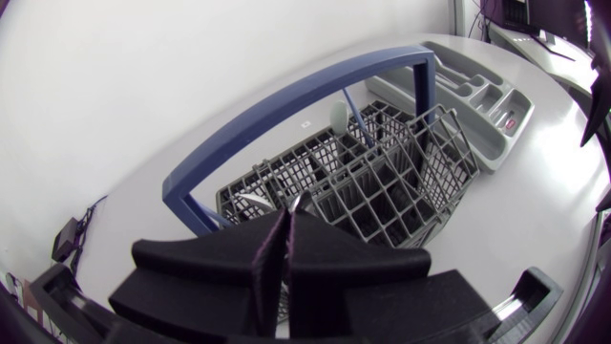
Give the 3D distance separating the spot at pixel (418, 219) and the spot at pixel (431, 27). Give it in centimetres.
115
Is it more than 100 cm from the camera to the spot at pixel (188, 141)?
no
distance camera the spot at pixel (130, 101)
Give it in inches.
18
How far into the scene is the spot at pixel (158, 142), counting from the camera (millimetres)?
577
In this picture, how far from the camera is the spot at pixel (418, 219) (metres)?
0.14
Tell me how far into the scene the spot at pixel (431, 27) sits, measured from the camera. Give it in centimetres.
81
